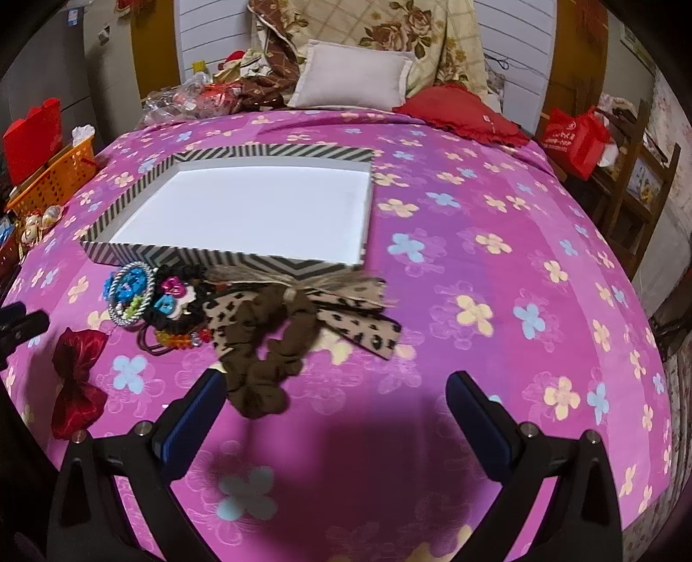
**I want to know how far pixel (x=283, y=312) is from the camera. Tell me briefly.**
The depth is 18.9 centimetres.

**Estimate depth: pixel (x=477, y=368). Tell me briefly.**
Pixel (x=477, y=368) sits about 16.3 centimetres away.

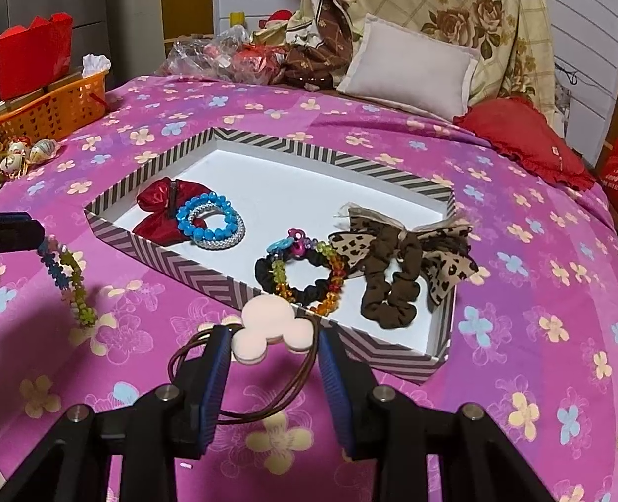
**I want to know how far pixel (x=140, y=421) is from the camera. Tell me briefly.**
The depth is 5.7 centimetres.

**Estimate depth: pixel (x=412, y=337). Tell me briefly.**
Pixel (x=412, y=337) sits about 21.2 centimetres away.

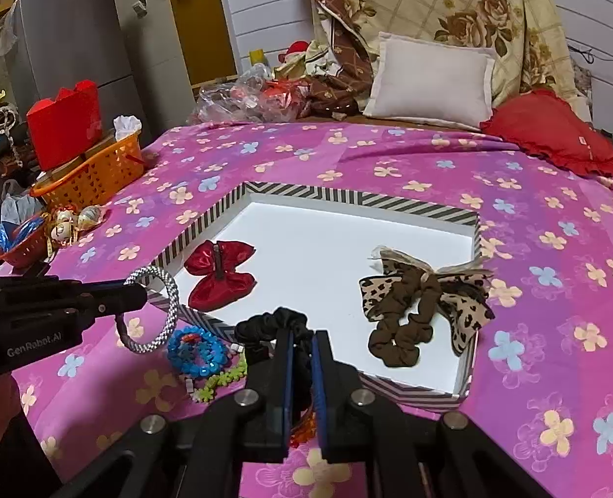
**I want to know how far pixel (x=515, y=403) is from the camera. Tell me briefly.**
The depth is 16.7 centimetres.

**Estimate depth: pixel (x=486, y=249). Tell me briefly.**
Pixel (x=486, y=249) sits about 30.5 centimetres away.

